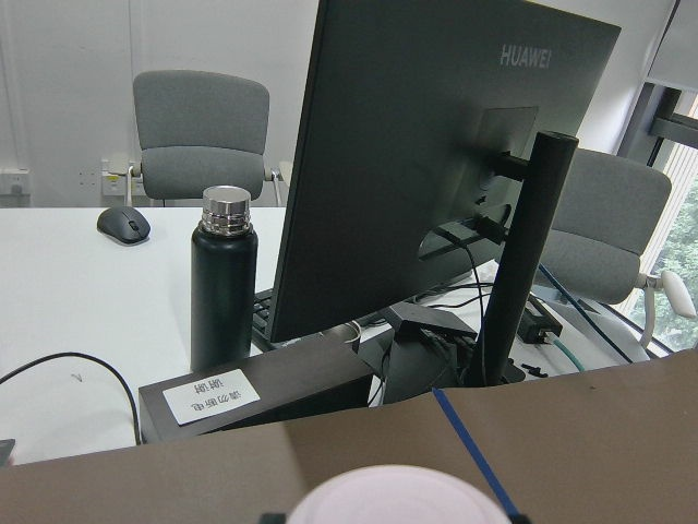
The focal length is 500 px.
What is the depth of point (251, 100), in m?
1.727
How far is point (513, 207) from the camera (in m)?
0.658
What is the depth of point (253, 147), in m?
1.795
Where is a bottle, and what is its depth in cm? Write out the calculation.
Location: (224, 239)
Edges: (191, 278), (254, 278)
Size in pixels = 254 - 191 = 63 px
True size ≈ 6.7 cm
Distance = focal length * true size / size in pixels = 500 * 6.7 / 63 = 53.2 cm
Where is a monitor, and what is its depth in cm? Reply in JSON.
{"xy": [425, 87], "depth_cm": 41.7}
